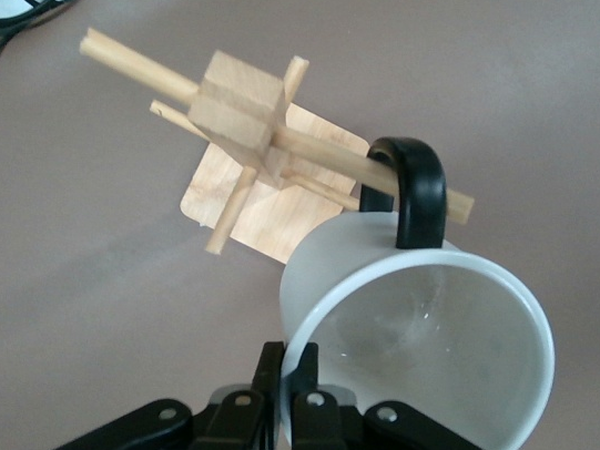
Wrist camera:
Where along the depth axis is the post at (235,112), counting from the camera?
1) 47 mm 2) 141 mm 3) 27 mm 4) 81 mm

2

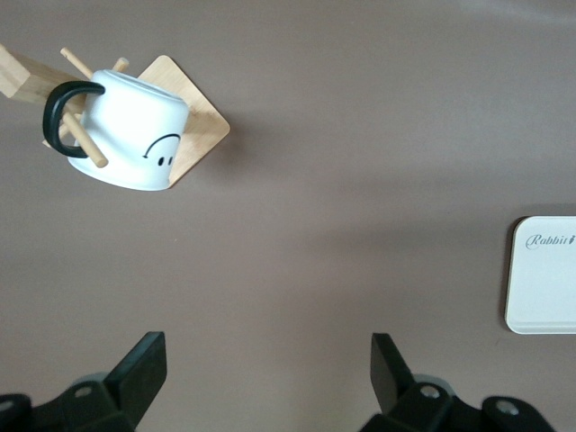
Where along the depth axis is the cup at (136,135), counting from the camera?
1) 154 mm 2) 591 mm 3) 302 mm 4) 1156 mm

3

